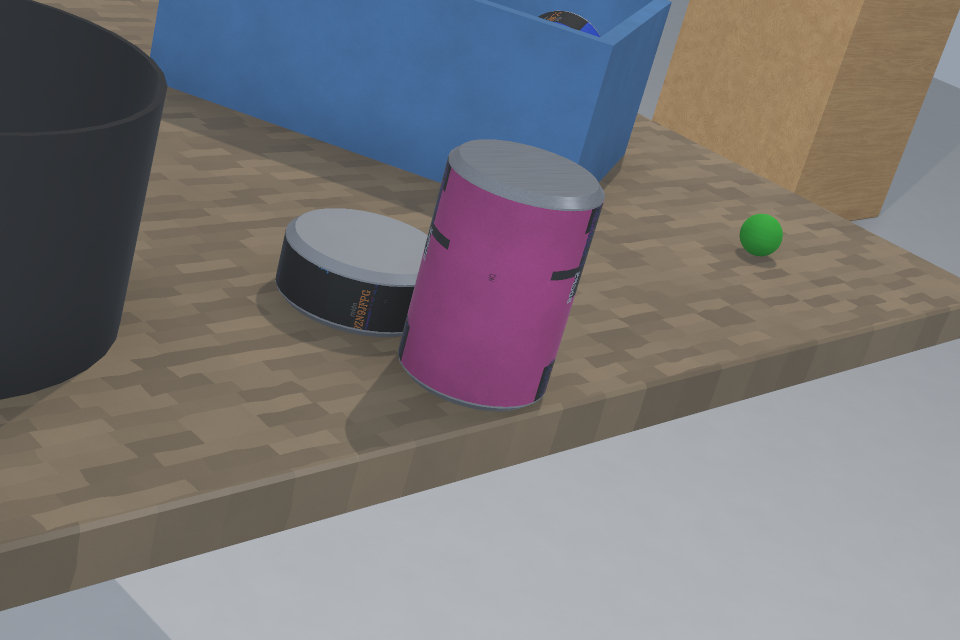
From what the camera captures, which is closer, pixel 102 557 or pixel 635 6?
pixel 102 557

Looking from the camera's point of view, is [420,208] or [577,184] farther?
[420,208]

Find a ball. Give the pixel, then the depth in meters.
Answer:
(761, 235), 0.966 meters

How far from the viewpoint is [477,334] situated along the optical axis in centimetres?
66.5

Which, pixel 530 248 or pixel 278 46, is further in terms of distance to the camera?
pixel 278 46

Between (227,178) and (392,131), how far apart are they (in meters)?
0.132

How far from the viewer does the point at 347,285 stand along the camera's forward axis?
0.709 metres

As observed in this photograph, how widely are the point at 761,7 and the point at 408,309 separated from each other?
9.347 ft

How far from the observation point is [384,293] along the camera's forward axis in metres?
0.712

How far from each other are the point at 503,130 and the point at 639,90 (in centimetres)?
18.1

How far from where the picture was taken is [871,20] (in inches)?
128.80

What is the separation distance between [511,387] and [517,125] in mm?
292

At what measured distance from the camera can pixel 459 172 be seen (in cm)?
65.1

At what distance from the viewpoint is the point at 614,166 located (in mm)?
1085

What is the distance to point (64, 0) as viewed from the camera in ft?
3.646

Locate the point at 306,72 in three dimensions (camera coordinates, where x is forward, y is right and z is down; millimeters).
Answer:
(958, -113, -161)

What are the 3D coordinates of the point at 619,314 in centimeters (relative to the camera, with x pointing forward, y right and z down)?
(83.2, 7.9, -0.3)

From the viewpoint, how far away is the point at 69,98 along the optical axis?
697 millimetres
